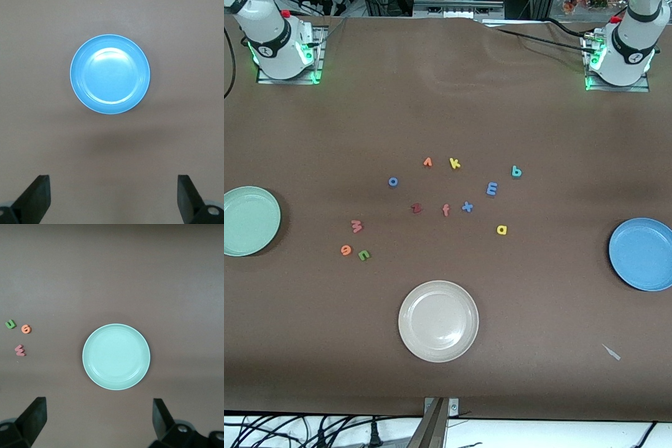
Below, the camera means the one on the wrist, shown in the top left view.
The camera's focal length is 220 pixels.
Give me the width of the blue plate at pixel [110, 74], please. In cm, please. 19.9cm.
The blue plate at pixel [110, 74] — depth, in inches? 21.8in.
